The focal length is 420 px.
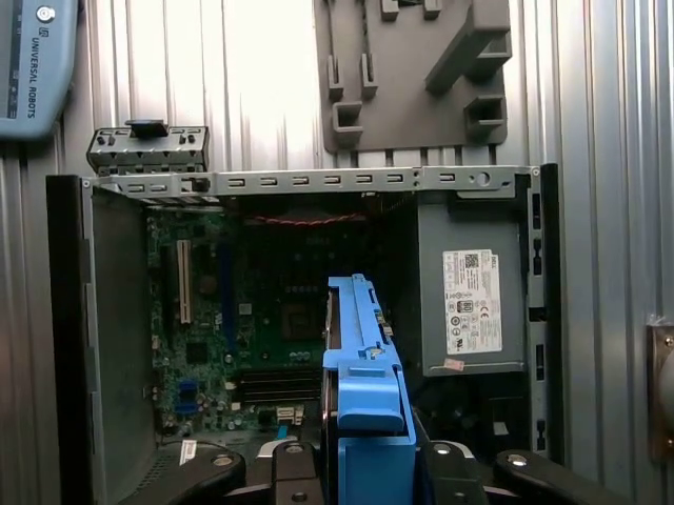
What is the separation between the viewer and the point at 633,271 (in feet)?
1.597

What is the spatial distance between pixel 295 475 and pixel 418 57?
0.467m

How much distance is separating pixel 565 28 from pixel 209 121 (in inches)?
16.68

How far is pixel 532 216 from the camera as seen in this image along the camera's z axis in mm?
305

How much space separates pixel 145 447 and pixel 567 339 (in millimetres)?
477

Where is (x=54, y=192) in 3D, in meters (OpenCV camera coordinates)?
(-0.191, -0.045, 0.279)

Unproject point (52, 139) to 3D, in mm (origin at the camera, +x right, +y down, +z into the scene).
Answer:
(-307, -128, 443)

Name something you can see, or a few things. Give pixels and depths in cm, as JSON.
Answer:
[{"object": "case", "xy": [317, 182], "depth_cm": 29.0}, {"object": "fixture", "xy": [411, 74], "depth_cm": 46.1}, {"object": "disk", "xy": [363, 359], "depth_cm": 13.4}, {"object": "motherboard", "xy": [254, 317], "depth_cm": 44.3}, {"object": "labelled power supply", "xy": [469, 296], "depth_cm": 31.2}, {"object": "table", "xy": [264, 63], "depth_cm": 46.0}]

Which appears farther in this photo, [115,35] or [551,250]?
[115,35]

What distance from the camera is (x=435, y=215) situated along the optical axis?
31.0 cm

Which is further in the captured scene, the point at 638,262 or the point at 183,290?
the point at 638,262

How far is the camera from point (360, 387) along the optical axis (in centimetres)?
11.5

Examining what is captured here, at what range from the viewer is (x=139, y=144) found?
1.058 feet

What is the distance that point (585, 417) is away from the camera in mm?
485

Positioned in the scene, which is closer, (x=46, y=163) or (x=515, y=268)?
(x=515, y=268)

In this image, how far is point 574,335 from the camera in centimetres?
48.3

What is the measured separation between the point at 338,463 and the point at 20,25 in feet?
1.697

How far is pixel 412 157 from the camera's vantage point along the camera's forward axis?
46.9 cm
